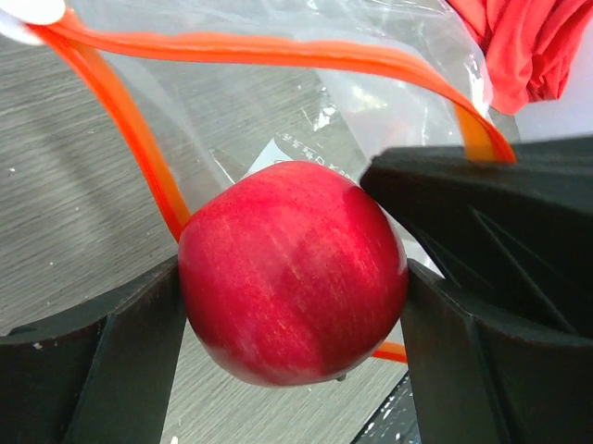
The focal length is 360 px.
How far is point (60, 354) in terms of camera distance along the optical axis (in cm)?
6.5

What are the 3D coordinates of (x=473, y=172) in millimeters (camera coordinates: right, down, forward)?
(49, -14, 99)

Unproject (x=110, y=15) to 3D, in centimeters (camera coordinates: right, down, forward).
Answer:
(-11.4, -12.8, 22.0)

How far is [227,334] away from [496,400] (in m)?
0.067

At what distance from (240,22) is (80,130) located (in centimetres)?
14.5

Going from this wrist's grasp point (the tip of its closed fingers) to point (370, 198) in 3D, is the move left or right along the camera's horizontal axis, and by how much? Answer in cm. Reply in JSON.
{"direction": "right", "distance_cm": 2.7}

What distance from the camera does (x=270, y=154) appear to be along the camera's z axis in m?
0.282

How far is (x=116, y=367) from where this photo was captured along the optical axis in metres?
0.086

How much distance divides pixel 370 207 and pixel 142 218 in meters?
0.162

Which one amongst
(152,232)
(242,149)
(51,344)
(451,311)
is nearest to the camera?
(51,344)

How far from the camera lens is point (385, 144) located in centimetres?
36.2

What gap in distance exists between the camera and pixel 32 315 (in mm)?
190

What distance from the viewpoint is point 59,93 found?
0.203 metres

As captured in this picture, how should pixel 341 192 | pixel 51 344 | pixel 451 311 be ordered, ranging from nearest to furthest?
pixel 51 344
pixel 451 311
pixel 341 192

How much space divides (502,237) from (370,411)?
0.941 feet

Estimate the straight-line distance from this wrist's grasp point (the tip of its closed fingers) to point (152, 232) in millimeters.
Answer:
120

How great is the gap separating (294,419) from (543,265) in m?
0.245

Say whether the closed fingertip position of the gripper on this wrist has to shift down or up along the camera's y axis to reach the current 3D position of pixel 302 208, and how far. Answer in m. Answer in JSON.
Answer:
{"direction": "up", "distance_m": 0.021}

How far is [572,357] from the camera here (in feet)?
0.172

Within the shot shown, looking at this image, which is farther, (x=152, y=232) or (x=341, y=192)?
(x=152, y=232)

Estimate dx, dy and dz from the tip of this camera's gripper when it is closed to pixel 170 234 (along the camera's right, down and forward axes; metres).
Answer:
(-0.080, -0.010, 0.085)

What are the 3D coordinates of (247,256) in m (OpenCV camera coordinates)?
(-0.013, 0.009, 0.100)

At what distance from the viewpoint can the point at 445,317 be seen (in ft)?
0.316

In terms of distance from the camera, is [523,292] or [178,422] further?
[178,422]

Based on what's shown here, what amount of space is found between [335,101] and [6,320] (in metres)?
0.282

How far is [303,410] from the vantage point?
289 mm

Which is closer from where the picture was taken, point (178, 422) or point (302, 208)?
point (302, 208)
